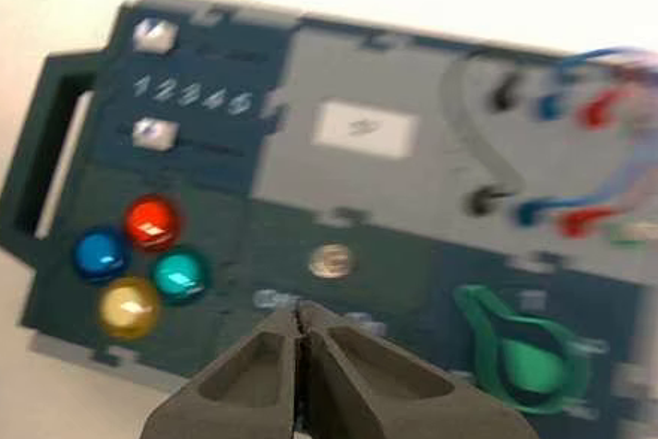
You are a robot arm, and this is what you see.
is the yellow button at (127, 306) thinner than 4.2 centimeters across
yes
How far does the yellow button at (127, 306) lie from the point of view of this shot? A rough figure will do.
roughly 13 inches
